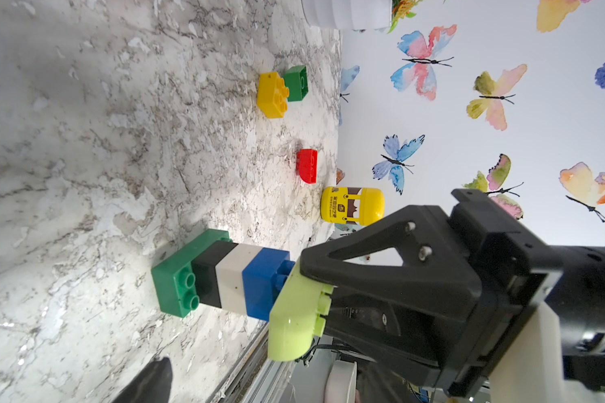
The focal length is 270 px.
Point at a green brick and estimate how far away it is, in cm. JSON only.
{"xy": [172, 272], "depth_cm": 16.7}
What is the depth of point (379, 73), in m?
0.672
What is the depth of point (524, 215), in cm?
61.6
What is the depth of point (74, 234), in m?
0.128
